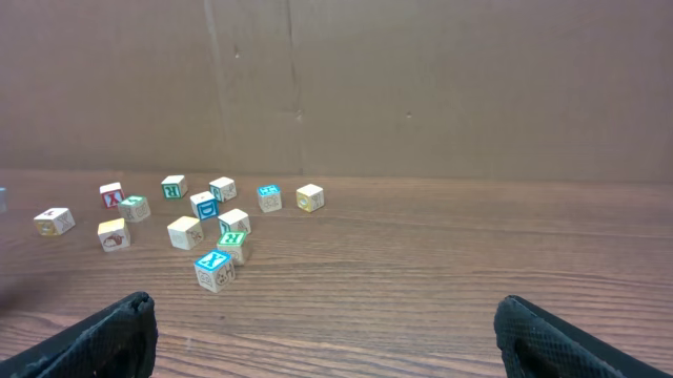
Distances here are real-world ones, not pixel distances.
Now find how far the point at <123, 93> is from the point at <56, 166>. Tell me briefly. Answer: 28.1 cm or so.
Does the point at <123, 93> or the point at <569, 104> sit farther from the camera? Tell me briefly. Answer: The point at <123, 93> is further.
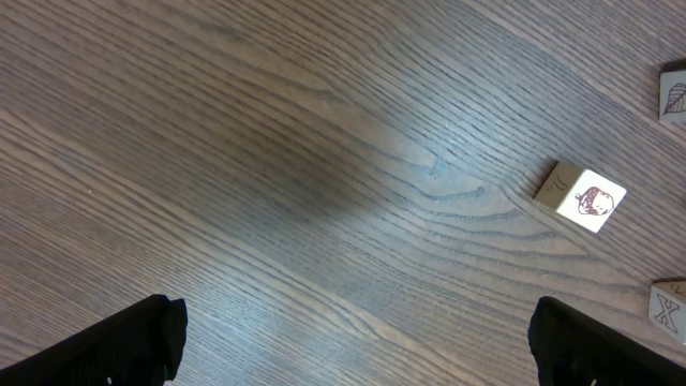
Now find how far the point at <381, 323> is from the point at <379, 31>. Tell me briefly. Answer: 20.3 cm or so.
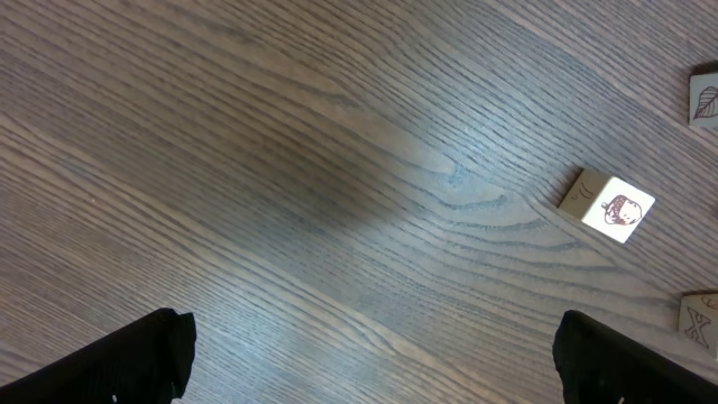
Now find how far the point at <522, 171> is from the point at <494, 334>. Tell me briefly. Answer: 11.9 cm or so.
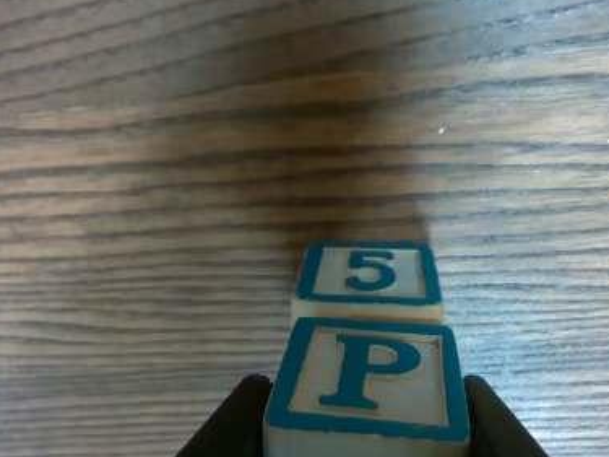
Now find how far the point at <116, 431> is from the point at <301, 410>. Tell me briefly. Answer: 10.7 cm or so.
